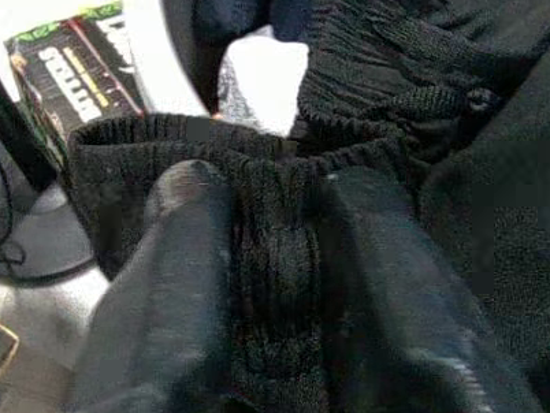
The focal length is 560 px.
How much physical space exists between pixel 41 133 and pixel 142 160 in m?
0.722

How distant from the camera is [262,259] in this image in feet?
0.308

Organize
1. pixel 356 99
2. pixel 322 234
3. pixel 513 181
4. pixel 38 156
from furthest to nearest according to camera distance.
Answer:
pixel 38 156
pixel 356 99
pixel 513 181
pixel 322 234

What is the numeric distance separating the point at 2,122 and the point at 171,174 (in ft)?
2.159

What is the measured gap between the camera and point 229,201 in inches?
3.67

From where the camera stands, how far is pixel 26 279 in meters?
0.762

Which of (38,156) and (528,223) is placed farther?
(38,156)

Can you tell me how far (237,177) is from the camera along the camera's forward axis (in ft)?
0.325

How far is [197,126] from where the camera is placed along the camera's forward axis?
0.437 feet

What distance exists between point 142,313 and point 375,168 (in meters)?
0.061

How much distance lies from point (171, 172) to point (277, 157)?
0.107 ft

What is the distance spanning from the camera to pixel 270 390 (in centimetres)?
9.8

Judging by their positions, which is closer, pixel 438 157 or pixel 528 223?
pixel 528 223

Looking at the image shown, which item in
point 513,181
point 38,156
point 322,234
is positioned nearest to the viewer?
point 322,234

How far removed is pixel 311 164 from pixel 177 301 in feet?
0.153

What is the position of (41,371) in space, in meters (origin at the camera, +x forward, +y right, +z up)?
(0.590, -0.252, -0.178)

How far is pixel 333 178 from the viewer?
9.7 centimetres

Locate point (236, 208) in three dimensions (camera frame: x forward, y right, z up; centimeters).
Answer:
(9.6, -0.7, 0.0)

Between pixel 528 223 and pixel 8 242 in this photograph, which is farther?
pixel 8 242

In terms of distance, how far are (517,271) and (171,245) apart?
6.5 cm

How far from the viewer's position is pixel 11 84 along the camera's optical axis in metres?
0.878

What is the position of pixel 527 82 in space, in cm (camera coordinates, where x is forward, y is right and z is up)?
(13.4, 6.0, 3.0)

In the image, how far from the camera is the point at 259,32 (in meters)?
0.257
